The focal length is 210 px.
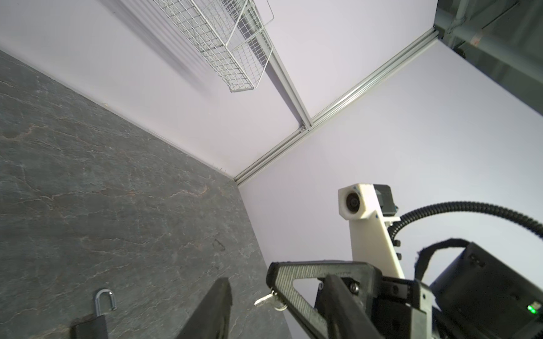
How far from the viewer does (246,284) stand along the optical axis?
57.0 centimetres

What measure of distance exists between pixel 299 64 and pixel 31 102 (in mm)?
605

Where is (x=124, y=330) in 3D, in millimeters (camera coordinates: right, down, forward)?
(-199, 203, 285)

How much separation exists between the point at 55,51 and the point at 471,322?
0.699 metres

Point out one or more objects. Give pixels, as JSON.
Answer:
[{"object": "silver key", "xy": [265, 298]}]

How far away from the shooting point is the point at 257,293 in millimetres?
590

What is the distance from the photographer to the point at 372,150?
0.763m

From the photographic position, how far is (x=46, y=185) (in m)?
0.301

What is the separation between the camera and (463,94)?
693 mm

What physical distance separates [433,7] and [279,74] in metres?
0.596

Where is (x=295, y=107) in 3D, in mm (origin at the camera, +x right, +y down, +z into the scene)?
(88, -208, 752)

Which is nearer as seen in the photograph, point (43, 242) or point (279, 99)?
point (43, 242)

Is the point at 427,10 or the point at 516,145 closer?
the point at 516,145

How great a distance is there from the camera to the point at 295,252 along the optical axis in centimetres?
75.5

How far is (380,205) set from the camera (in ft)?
0.658

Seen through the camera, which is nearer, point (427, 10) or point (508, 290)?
point (508, 290)

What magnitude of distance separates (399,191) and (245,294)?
1.833 feet

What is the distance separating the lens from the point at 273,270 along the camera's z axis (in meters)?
0.157
